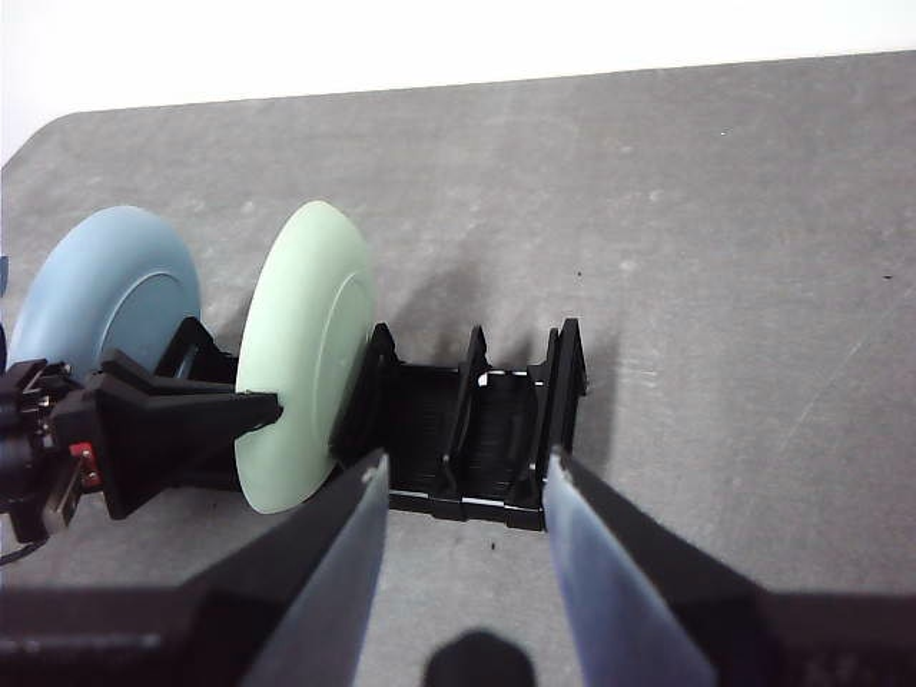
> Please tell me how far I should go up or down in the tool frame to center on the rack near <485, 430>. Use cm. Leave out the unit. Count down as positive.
+15.9
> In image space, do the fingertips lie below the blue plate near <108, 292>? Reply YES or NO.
YES
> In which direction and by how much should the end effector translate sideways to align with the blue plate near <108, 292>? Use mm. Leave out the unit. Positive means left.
+223
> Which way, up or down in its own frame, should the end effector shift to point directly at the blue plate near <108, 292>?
down
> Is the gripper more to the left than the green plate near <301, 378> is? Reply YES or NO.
NO
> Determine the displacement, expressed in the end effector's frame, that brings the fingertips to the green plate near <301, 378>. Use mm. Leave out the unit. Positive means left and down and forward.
+86, +66, +189
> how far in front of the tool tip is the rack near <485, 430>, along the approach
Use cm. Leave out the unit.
30.0
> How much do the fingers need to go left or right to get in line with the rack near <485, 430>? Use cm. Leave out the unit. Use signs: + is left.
-1.3
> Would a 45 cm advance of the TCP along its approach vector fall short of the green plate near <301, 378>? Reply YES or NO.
NO
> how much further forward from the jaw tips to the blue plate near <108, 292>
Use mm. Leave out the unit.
270
